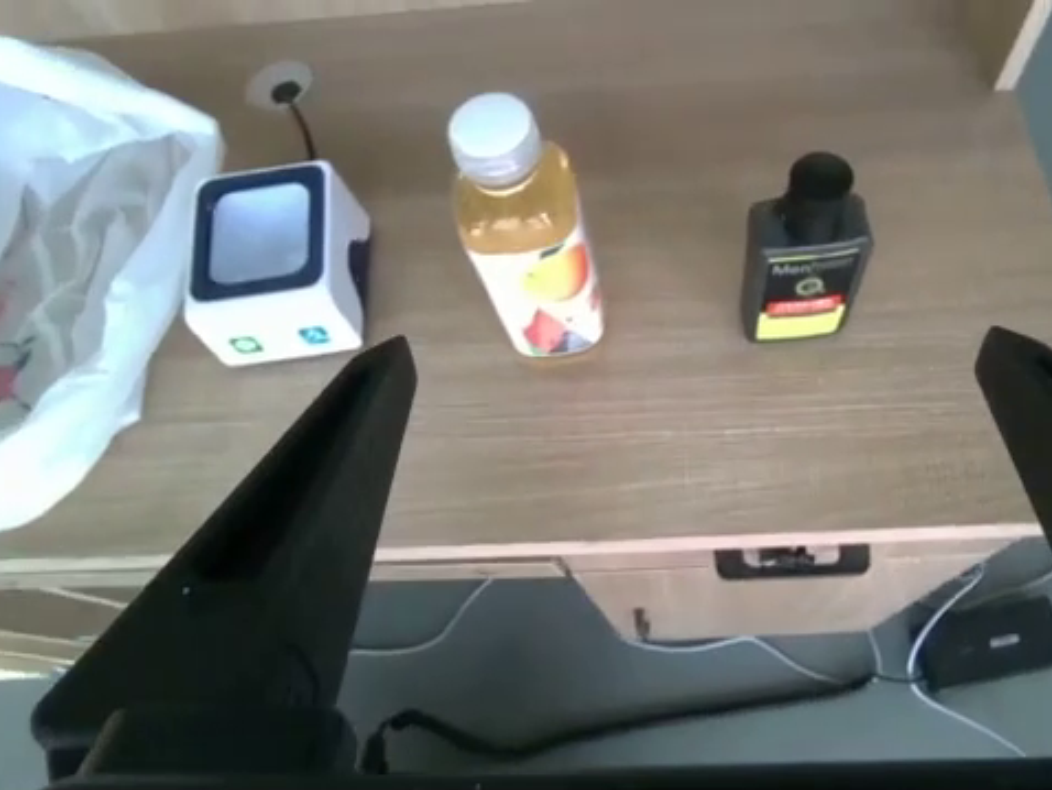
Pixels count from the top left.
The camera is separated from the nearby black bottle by 14.4 inches.
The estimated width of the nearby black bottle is 2.4 inches.
